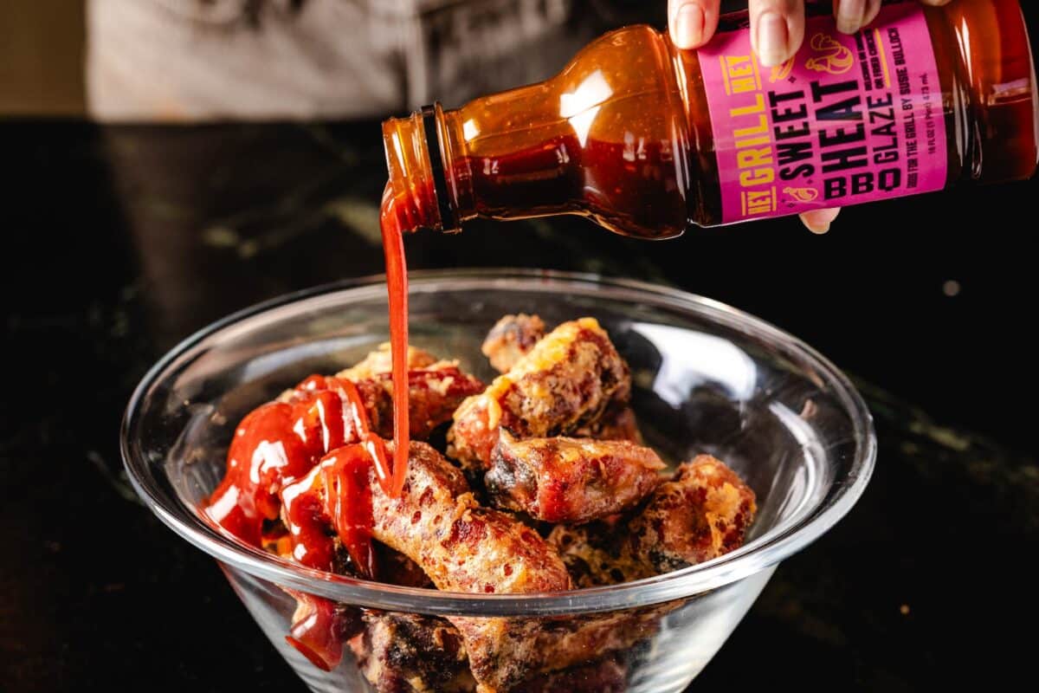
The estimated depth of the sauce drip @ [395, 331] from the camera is fifty-six centimetres.
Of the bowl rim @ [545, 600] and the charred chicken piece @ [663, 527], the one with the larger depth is the charred chicken piece.
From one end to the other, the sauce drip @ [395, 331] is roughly ten centimetres.
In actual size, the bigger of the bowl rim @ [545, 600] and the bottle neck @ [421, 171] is the bowl rim.
